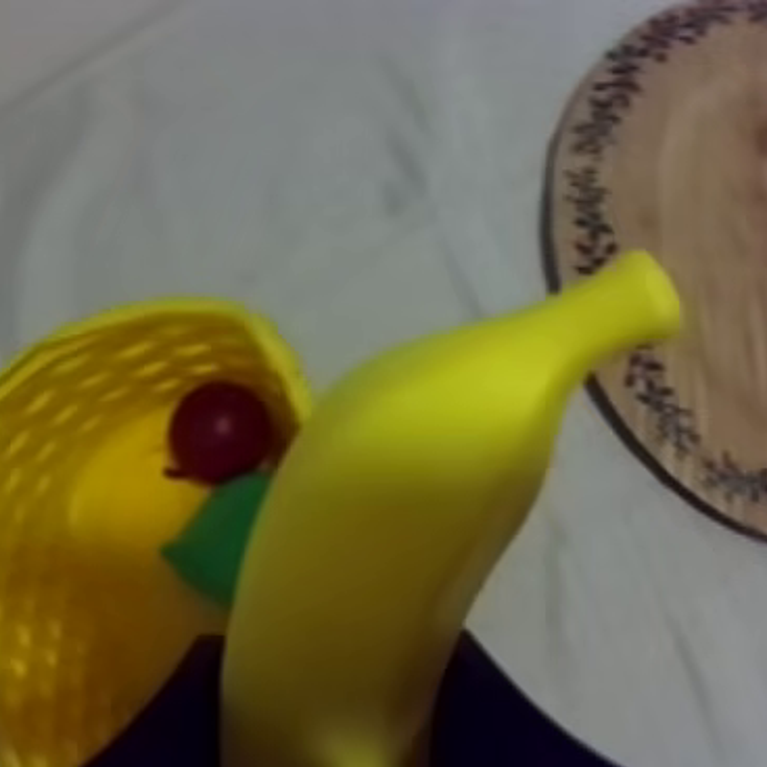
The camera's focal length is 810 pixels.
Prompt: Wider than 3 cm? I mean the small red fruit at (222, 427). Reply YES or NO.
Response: YES

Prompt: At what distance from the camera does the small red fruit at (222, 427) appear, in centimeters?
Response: 37.9 cm

